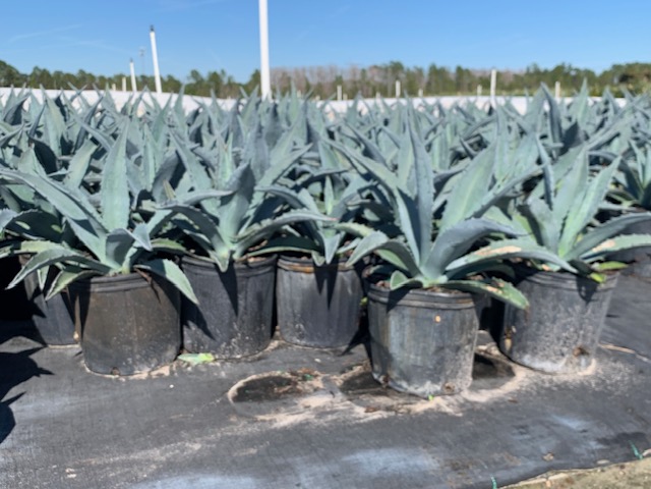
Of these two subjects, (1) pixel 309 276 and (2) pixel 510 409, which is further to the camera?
(1) pixel 309 276

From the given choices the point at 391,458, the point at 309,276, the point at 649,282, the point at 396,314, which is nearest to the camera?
the point at 391,458

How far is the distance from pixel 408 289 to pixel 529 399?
2.20 feet

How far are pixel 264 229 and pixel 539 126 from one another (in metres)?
2.27

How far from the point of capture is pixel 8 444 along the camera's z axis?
79.9 inches

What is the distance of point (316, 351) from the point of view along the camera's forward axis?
2840 mm

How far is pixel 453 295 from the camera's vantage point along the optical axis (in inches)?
88.3

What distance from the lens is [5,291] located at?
308 cm

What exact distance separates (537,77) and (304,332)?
31.7m

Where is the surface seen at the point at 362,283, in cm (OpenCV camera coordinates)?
(18, 19, 279)

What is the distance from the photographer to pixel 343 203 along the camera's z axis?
8.43 ft

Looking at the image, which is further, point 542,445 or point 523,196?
point 523,196

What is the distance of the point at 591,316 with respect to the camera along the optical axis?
2.52 meters

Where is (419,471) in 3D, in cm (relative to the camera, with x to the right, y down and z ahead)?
(30, 73, 190)

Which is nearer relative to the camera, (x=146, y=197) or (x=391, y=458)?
(x=391, y=458)

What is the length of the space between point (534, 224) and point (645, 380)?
0.85 meters

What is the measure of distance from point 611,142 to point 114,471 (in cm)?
373

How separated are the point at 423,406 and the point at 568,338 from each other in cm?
75

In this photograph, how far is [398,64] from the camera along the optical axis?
1283 inches

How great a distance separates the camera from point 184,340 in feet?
9.02

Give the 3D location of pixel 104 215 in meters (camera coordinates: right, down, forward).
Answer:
(-0.91, -0.12, 2.41)

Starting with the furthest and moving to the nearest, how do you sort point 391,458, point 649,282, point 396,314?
point 649,282
point 396,314
point 391,458

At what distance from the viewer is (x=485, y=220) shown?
6.55 feet
